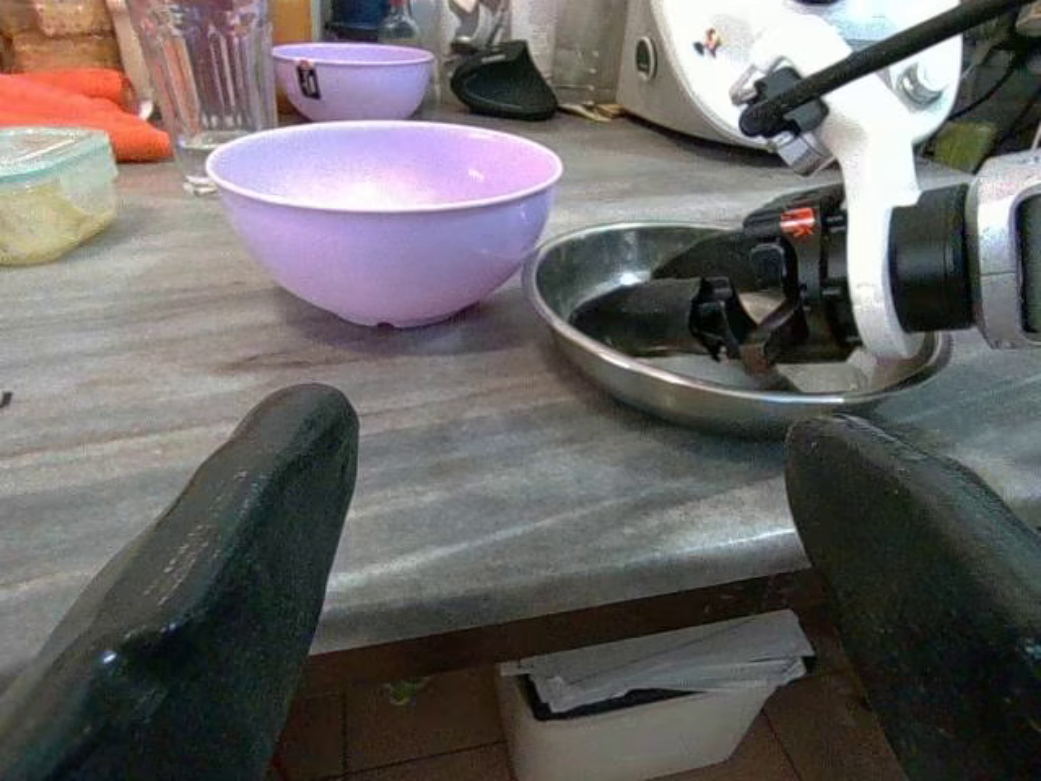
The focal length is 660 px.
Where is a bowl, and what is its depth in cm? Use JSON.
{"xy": [392, 223], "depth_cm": 21.6}
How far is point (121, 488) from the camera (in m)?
0.188
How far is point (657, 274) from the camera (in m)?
0.270
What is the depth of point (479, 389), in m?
0.240
